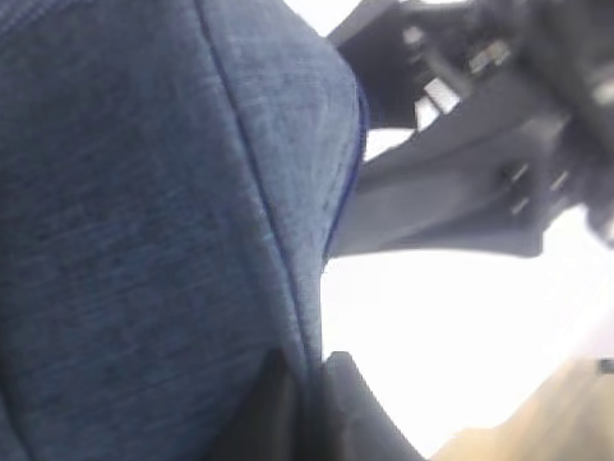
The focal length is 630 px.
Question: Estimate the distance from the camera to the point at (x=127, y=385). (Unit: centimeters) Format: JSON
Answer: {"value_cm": 10.9}

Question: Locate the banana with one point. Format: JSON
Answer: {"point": null}

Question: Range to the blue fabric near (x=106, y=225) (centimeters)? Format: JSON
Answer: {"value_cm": 10.7}

